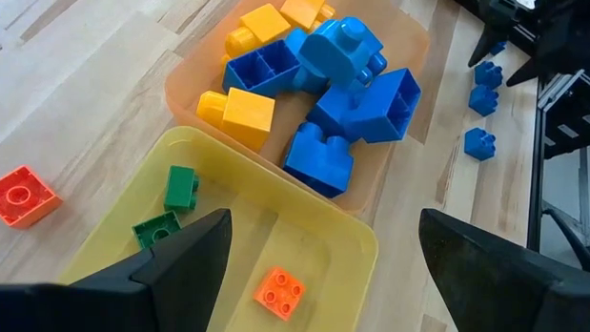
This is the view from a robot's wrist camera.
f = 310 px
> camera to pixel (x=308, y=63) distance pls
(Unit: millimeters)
I'd say 323 millimeters.
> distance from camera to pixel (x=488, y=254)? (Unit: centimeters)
Maybe 7.2 centimeters.
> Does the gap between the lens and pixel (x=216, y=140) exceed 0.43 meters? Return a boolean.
False
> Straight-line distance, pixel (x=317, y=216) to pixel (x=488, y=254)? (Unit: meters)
Roughly 0.195 meters in a straight line.
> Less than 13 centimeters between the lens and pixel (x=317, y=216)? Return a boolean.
False
